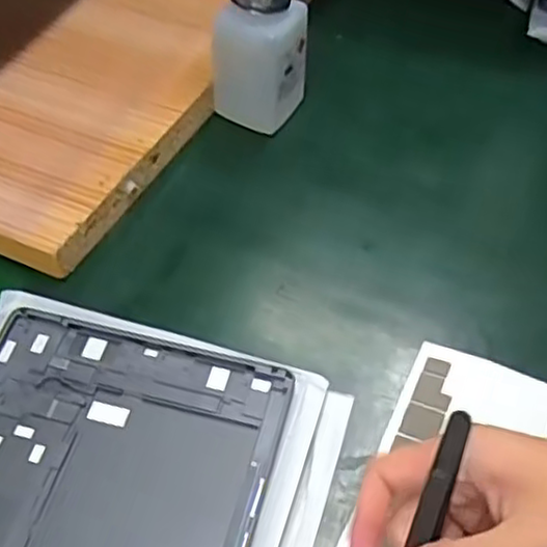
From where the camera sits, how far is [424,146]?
0.542 m

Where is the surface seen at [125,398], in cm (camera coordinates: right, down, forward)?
(-8.0, 6.8, 38.8)

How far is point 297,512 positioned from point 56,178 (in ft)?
0.882

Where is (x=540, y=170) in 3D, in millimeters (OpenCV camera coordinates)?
(192, -73, 529)

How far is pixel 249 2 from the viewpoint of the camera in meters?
0.480

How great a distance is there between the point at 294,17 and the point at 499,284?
225mm

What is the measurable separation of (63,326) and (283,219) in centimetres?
16.1

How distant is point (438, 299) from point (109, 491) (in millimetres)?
224

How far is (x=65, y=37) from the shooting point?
0.588 m

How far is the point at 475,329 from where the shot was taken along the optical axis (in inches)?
17.00

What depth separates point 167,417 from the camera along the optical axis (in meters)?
0.381

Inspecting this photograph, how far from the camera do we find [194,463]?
14.39 inches

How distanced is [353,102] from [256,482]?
325 mm

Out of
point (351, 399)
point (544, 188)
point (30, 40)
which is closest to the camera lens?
point (351, 399)

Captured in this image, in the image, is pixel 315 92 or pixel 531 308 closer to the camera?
pixel 531 308

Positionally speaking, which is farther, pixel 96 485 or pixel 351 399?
pixel 351 399

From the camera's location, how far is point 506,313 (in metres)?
0.446

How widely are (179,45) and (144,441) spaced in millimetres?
331

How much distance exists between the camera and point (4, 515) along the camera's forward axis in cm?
34.7

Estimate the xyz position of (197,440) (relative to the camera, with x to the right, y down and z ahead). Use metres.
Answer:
(-0.040, 0.088, 0.373)

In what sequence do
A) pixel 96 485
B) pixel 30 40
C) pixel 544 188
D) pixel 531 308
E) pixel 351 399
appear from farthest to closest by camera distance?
pixel 30 40
pixel 544 188
pixel 531 308
pixel 351 399
pixel 96 485

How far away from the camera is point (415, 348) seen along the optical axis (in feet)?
1.381

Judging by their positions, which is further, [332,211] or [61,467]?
[332,211]
